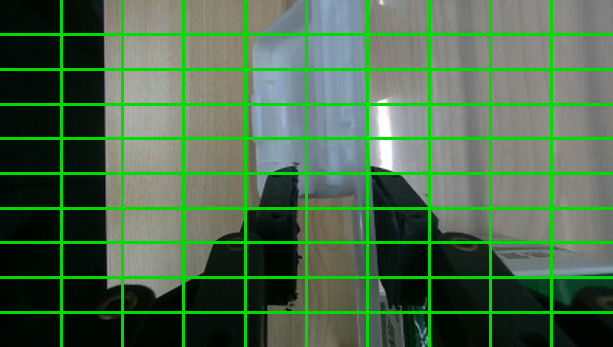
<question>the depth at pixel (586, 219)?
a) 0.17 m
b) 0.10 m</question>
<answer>a) 0.17 m</answer>
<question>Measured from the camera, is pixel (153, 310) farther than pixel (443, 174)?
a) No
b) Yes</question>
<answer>a) No</answer>
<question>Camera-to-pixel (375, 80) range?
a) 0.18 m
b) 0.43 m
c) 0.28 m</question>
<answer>a) 0.18 m</answer>
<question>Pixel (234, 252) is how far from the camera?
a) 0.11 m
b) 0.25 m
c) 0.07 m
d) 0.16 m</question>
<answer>c) 0.07 m</answer>
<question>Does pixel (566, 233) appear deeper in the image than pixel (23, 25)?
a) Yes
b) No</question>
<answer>b) No</answer>
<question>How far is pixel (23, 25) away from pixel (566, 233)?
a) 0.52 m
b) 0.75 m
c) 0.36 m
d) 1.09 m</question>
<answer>c) 0.36 m</answer>
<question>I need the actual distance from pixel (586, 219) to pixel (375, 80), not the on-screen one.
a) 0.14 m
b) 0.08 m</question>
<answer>a) 0.14 m</answer>
